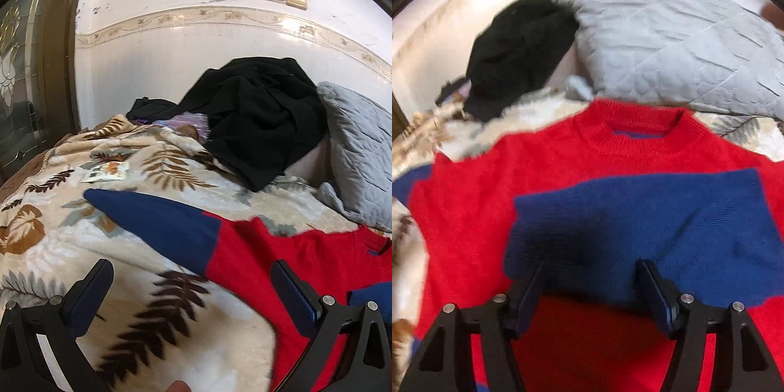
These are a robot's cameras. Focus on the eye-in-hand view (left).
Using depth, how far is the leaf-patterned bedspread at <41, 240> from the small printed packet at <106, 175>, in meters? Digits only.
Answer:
0.190
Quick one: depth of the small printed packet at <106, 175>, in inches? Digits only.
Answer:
13.7
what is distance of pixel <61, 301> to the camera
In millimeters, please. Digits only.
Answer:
57
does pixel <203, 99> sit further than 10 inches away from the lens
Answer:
yes
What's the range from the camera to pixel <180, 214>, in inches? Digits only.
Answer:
10.2
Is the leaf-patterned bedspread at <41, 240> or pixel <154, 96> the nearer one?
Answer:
leaf-patterned bedspread at <41, 240>
